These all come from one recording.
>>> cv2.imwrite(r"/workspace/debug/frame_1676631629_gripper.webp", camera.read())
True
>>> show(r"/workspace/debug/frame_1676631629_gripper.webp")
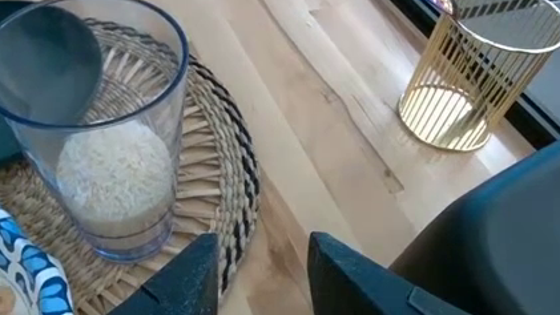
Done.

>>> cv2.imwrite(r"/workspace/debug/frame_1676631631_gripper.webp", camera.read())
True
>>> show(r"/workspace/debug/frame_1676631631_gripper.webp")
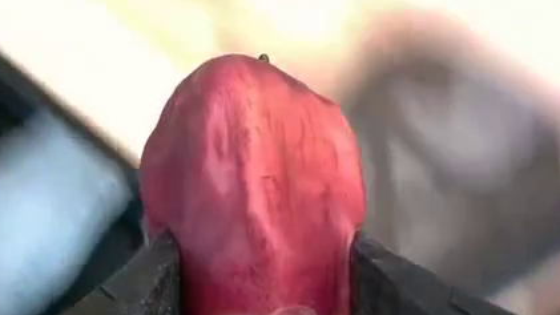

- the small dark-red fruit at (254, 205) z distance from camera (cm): 9
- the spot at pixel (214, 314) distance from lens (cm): 9
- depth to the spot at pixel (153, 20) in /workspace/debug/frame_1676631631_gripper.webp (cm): 28
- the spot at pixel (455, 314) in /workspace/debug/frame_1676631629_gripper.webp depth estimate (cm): 7
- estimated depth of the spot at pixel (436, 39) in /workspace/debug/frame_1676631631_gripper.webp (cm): 26
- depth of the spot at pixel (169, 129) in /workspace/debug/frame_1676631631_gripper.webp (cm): 10
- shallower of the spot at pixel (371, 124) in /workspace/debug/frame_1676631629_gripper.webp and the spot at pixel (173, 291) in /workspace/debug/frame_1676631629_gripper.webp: spot at pixel (173, 291) in /workspace/debug/frame_1676631629_gripper.webp
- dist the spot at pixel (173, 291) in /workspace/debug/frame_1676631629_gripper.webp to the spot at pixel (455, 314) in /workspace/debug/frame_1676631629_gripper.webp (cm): 5
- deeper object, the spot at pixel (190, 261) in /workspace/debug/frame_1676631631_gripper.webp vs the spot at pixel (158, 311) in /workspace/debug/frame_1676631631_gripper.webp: spot at pixel (190, 261) in /workspace/debug/frame_1676631631_gripper.webp
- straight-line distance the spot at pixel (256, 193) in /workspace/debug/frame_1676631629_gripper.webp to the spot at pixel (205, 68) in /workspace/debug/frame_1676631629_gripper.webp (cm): 14
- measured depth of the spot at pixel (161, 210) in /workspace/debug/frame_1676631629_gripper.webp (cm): 24
